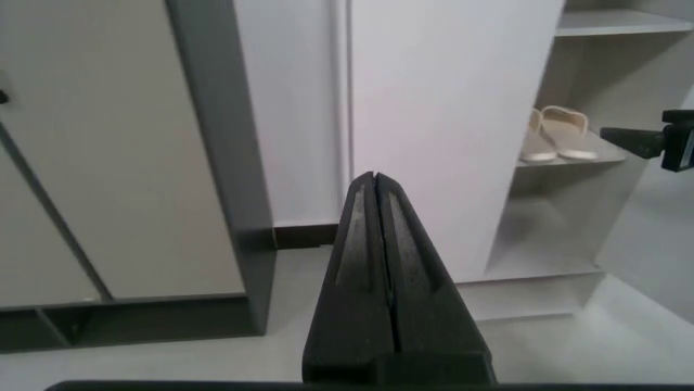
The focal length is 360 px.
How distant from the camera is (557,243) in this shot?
0.762 metres

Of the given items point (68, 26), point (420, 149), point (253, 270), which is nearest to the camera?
point (68, 26)

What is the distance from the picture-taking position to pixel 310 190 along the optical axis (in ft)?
2.884

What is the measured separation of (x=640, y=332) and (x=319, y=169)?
2.575 feet

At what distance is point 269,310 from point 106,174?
0.446m

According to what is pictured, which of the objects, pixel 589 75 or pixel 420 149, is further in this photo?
pixel 589 75

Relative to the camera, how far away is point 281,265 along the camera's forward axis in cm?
91.3

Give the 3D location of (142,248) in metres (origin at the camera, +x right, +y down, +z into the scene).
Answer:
(-0.340, 0.081, 0.584)

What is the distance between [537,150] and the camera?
630mm

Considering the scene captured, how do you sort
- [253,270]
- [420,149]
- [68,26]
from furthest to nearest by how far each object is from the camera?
[253,270] → [420,149] → [68,26]

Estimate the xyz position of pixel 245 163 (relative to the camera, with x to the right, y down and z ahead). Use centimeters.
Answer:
(-19.4, -6.9, 67.6)

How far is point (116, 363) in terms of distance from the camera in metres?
0.698

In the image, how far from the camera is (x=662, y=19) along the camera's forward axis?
1.774 ft

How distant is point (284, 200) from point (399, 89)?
497 millimetres

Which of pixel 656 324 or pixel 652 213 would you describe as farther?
pixel 656 324

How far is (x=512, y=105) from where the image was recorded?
0.500 metres

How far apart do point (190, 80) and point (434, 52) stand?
31.1 cm

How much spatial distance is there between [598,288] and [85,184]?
95.9 centimetres

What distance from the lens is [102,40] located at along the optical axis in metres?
0.407

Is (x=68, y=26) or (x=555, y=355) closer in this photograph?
(x=68, y=26)

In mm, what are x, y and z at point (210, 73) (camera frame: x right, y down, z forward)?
(-195, -180, 504)

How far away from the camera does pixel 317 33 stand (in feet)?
2.234

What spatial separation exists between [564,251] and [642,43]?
0.405m
